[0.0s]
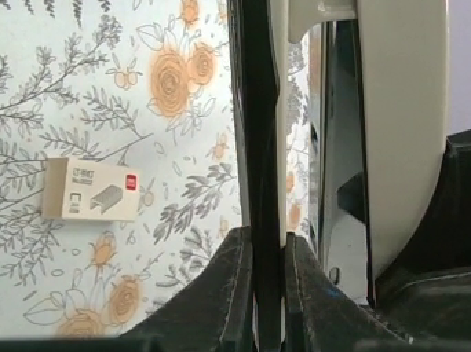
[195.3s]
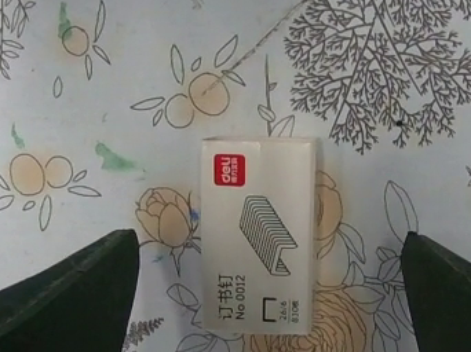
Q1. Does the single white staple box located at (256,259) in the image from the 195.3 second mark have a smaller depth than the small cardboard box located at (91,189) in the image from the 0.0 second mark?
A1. Yes.

